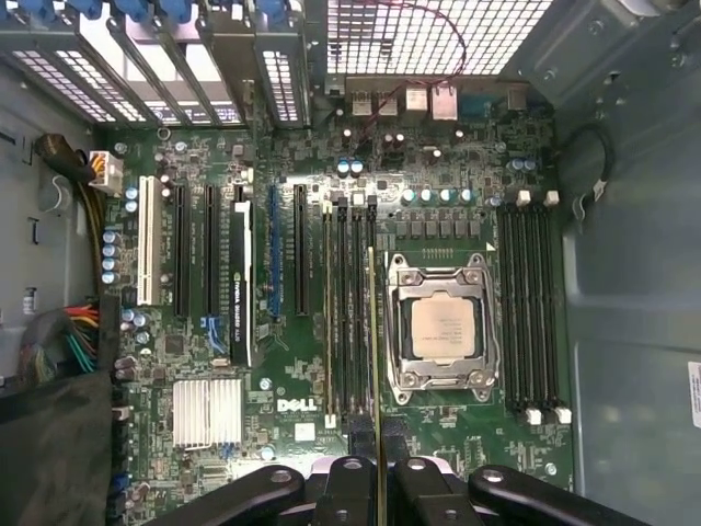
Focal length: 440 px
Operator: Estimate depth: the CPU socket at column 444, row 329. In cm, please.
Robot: 29.6 centimetres
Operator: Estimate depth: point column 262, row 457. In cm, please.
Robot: 29.1 centimetres
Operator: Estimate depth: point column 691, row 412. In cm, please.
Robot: 20.3 centimetres
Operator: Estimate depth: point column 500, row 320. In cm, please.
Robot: 30.6 centimetres
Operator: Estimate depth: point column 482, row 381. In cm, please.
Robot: 29.7 centimetres
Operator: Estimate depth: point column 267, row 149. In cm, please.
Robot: 27.4 centimetres
